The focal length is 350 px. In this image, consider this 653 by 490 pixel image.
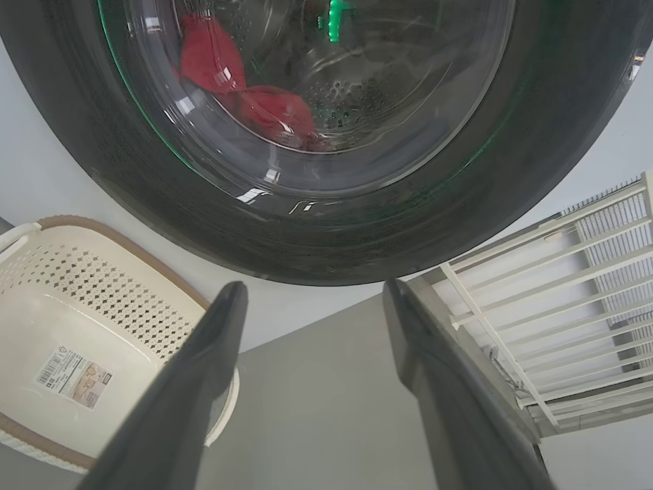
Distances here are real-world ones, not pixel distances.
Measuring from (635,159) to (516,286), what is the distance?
1.359 metres

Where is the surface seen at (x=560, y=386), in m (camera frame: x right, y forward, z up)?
(1.259, 1.824, -0.764)

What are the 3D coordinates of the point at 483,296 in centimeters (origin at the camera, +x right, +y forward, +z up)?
(72.0, 158.5, -23.9)

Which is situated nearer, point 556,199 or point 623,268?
point 556,199

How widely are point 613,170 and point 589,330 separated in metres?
1.665

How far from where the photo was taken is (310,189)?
394mm

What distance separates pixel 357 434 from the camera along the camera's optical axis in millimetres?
893

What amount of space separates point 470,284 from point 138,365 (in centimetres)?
142.1

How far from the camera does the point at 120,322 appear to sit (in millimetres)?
480

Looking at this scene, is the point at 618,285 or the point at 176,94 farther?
the point at 618,285

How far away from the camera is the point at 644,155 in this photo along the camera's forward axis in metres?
0.312

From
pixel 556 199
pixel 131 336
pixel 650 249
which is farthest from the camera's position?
pixel 650 249

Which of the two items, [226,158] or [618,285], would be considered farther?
[618,285]

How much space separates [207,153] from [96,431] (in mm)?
367

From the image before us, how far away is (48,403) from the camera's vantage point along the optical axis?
37.0 cm

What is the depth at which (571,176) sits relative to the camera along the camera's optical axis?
1.109 feet

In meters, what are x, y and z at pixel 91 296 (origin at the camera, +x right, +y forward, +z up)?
(-0.322, 0.452, -0.071)

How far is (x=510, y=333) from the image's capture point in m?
1.679

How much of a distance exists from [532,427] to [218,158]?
2368 millimetres

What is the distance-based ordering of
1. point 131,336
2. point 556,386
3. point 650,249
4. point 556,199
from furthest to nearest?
1. point 556,386
2. point 650,249
3. point 131,336
4. point 556,199

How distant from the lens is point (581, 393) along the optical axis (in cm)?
183.0

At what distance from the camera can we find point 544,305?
1.552 meters

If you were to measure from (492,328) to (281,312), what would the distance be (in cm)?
148.8
